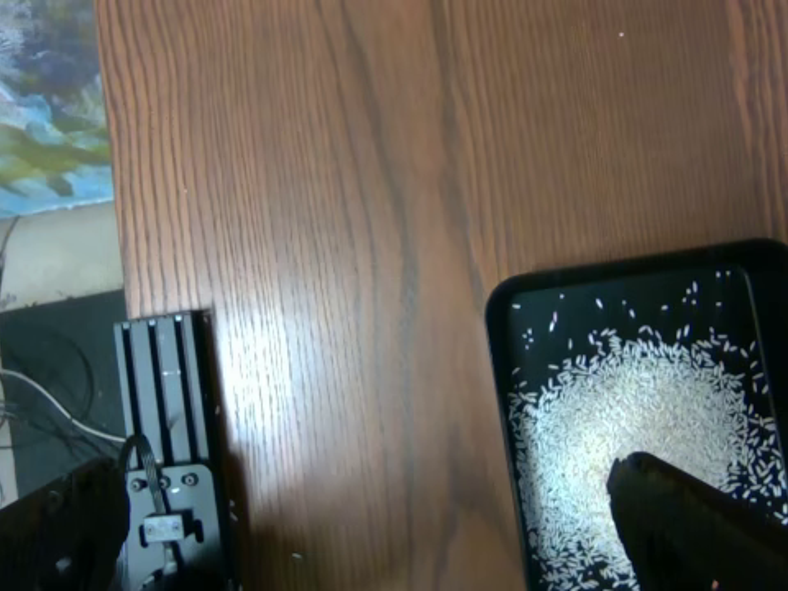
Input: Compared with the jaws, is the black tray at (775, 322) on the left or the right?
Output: right
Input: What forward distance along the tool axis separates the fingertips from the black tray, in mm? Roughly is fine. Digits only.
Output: 217
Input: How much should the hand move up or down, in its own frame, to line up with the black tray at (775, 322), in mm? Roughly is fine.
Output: down by 87
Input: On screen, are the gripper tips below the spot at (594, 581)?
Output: no
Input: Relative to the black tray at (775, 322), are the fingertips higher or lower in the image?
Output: lower
